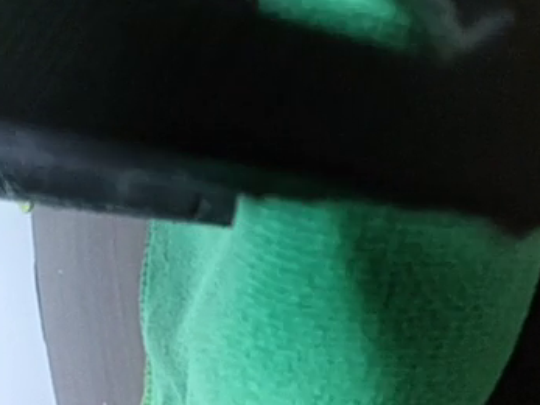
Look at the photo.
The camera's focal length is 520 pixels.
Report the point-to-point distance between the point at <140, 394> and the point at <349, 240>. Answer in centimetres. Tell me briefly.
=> Estimated: 22.4cm.
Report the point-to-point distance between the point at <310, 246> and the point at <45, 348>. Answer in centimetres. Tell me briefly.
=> Estimated: 50.7cm.
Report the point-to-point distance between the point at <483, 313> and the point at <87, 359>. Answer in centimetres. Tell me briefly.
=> Estimated: 32.9cm.
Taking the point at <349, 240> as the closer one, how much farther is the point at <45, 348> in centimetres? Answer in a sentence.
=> The point at <45, 348> is farther by 42.7cm.
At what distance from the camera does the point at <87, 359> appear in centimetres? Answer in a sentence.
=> It's roughly 34.1cm from the lens.
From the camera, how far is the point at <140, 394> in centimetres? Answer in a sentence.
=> It's roughly 25.3cm from the lens.
